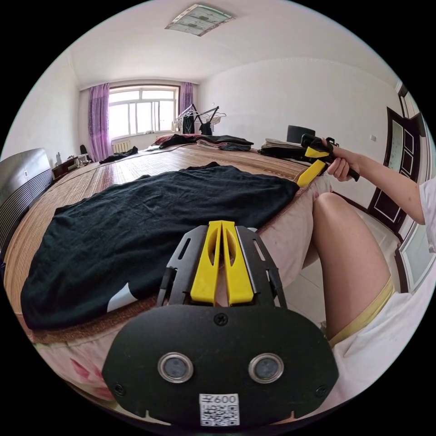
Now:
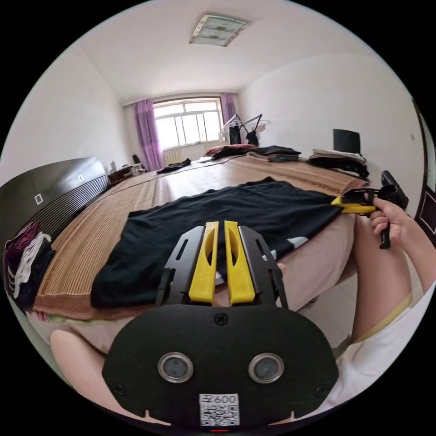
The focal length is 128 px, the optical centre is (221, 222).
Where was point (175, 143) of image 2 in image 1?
[125, 132]
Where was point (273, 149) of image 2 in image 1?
[225, 138]
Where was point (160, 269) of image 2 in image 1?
[68, 279]
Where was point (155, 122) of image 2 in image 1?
[107, 109]
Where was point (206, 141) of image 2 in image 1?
[158, 130]
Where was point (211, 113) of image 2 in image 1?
[167, 102]
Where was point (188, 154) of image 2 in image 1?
[137, 143]
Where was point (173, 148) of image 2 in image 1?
[122, 137]
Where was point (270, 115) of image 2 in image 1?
[227, 108]
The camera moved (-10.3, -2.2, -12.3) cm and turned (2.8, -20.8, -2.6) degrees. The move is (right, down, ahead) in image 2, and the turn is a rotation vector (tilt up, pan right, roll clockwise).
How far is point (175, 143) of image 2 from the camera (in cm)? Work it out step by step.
Same point in image 1: (125, 132)
Lens distortion: too large to triangulate
Depth by eye ≈ 565.5 cm
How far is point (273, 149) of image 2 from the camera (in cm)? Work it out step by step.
Same point in image 1: (225, 138)
Lens distortion: too large to triangulate
Depth by eye ≈ 167.6 cm
